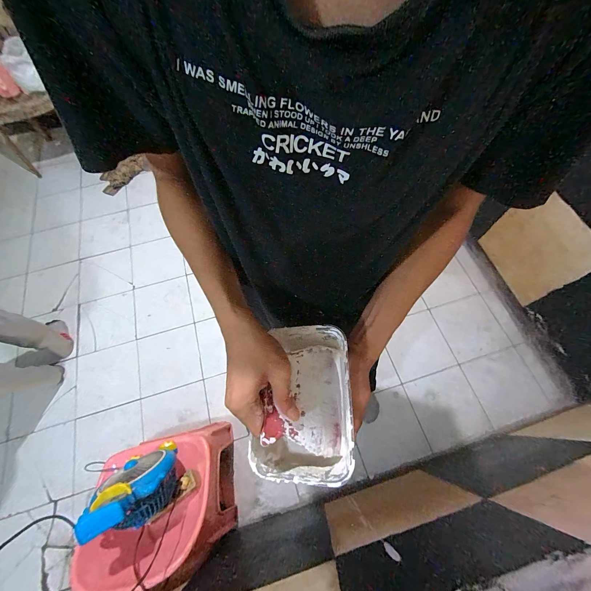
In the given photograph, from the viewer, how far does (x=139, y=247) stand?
1.57 metres

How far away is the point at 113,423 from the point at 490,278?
1.89 meters

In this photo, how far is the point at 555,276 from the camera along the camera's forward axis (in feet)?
3.38

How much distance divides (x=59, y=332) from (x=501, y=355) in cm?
204.8

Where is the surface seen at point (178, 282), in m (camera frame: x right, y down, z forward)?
(-0.623, -0.069, 1.447)

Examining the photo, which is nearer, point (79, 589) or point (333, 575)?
point (333, 575)

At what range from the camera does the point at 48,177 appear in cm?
173.8

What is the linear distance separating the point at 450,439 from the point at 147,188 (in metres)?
2.13

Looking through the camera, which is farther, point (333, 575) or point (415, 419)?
point (415, 419)

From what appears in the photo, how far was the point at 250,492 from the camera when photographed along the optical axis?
1.11 m

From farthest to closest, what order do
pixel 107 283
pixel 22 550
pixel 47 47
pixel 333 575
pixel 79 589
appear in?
pixel 107 283, pixel 22 550, pixel 79 589, pixel 333 575, pixel 47 47

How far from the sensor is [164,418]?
1186 millimetres

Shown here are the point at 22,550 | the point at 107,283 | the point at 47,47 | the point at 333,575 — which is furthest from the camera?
the point at 107,283

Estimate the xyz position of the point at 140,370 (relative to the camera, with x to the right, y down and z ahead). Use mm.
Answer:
(-731, 353, 1282)

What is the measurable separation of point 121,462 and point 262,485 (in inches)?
22.14

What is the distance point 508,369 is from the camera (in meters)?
1.19

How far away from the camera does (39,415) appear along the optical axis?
1.18 metres

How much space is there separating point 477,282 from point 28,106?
2587 millimetres

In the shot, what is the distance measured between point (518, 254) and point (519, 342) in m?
0.39

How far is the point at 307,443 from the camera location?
0.967 feet

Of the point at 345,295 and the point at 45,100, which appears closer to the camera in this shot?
the point at 345,295

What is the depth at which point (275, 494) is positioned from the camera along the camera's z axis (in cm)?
111.5

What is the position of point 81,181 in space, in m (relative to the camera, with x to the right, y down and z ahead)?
(-1.368, -0.730, 1.731)
